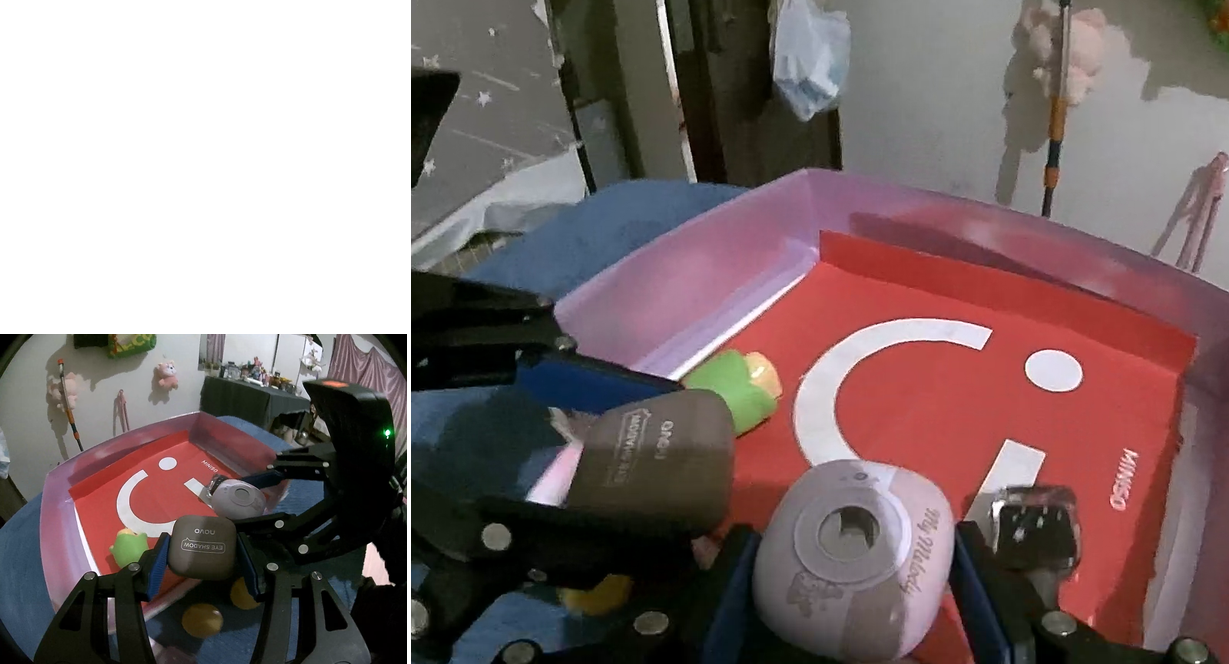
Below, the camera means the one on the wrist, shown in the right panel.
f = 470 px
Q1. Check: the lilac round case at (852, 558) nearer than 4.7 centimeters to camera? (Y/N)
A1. N

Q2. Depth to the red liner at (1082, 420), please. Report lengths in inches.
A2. Looks like 8.0 inches.

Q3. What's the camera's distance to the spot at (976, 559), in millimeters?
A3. Maybe 89 millimeters.

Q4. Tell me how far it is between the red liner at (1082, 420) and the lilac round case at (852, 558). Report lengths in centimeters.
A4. It's about 16.5 centimeters.

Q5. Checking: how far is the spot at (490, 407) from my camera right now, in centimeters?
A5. It's about 27.2 centimeters away.

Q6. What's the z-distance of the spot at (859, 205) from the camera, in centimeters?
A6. The camera is 31.7 centimeters from the spot at (859, 205).

